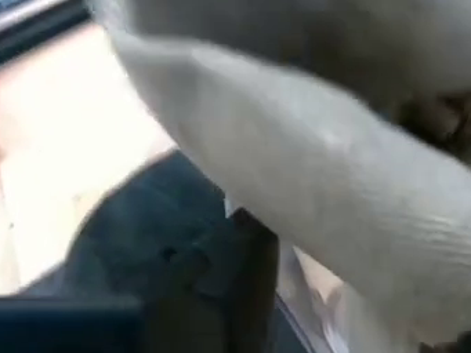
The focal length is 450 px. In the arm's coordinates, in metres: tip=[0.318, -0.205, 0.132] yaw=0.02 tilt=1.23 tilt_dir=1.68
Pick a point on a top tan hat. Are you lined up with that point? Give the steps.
Top tan hat: at (343, 155)
Going straight down, the gripper lands: below the picture
Gap right in the picture ~ 0.005 m
Gap up in the picture ~ -0.024 m, ignoring height (the point only appears above the landing spot because of the viewpoint)
Picture right, in the arm's axes = (cos(yaw), sin(yaw)) = (cos(0.02), sin(0.02)) = (1.000, 0.020)
Picture up, in the arm's axes = (-sin(yaw), cos(yaw)) = (-0.020, 1.000)
Move = gap right * picture right + gap up * picture up = 0.005 * (1.000, 0.020) + (-0.024) * (-0.020, 1.000) = (0.005, -0.024) m
New position = tip + move = (0.318, -0.205) + (0.005, -0.024) = (0.323, -0.229) m
Length of the move = sqrt(0.005**2 + (-0.024)**2) = 0.025 m
Lined up (within 0.02 m)? 0.025 >= 0.02, so no
